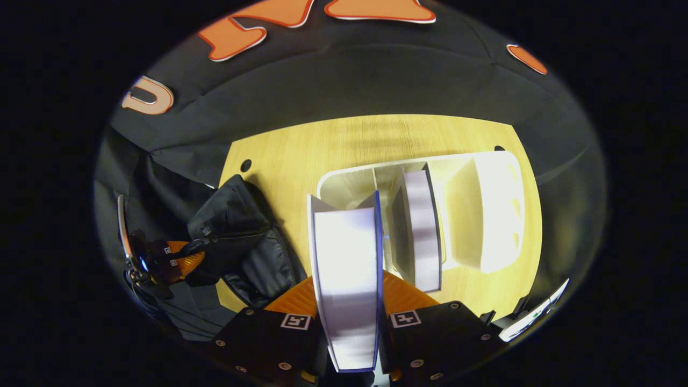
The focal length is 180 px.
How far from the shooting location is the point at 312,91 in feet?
1.051

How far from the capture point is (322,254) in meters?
0.092

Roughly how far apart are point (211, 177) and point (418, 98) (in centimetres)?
103.5

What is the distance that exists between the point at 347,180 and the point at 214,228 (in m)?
0.411

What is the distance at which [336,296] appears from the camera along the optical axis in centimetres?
8.5

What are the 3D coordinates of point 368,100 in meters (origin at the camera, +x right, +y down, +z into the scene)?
(0.060, -0.279, 0.366)

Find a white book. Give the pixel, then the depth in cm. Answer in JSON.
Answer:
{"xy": [346, 269], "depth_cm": 9.0}

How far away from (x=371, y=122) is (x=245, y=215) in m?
0.454

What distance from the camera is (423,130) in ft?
1.380

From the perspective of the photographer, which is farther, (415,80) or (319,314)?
(415,80)

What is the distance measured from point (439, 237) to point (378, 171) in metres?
0.141

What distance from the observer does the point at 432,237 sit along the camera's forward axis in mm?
160

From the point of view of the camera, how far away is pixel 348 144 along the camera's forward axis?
45.8cm

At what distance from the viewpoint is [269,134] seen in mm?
532

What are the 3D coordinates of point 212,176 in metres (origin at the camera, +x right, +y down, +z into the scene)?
(-0.741, -0.140, 0.746)

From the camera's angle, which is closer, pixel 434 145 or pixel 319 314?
pixel 319 314

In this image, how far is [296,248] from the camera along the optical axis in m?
0.429

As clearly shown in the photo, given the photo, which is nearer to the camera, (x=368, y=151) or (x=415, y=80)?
(x=415, y=80)

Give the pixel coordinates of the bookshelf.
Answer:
(494, 215)
